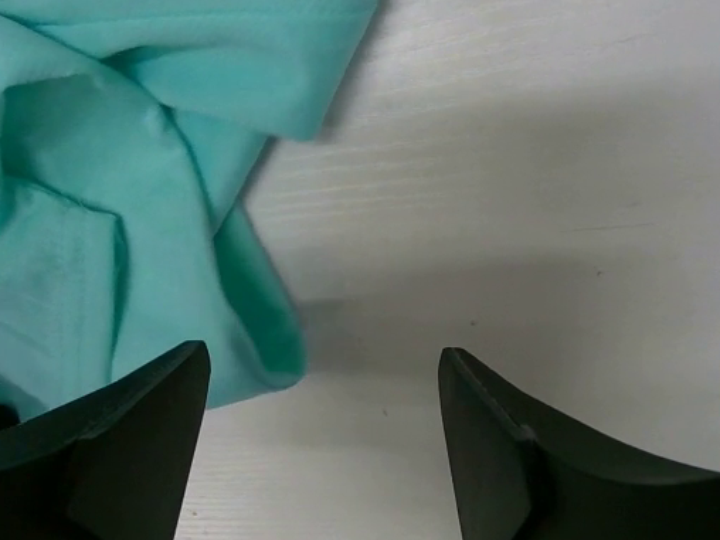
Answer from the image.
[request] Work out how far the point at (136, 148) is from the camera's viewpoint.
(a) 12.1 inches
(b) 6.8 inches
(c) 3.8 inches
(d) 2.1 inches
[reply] b
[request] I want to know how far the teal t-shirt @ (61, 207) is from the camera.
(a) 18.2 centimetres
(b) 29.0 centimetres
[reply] a
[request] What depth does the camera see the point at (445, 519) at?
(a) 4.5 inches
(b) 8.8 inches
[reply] b
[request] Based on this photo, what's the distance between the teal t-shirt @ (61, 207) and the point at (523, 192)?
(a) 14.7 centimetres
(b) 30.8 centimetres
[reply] a
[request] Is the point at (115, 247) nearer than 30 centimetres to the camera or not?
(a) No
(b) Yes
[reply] b
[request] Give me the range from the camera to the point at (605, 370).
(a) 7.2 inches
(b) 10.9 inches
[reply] a
